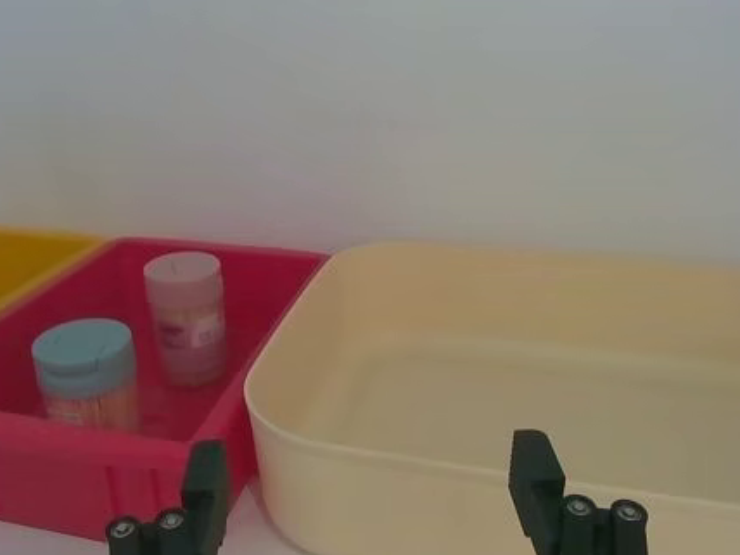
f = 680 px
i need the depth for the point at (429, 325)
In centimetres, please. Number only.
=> 51.1
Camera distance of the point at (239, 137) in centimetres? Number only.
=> 52.9
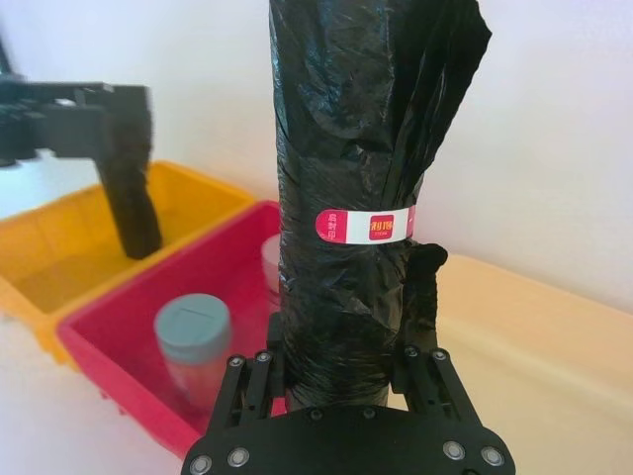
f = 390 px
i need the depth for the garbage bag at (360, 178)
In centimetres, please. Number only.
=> 9.8
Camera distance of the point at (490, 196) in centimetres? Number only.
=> 35.0
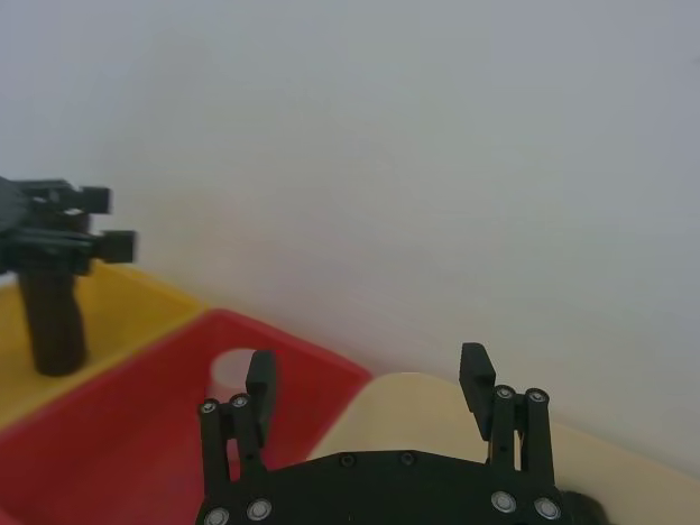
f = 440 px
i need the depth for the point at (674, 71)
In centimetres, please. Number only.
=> 25.6
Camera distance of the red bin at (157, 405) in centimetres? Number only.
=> 36.1
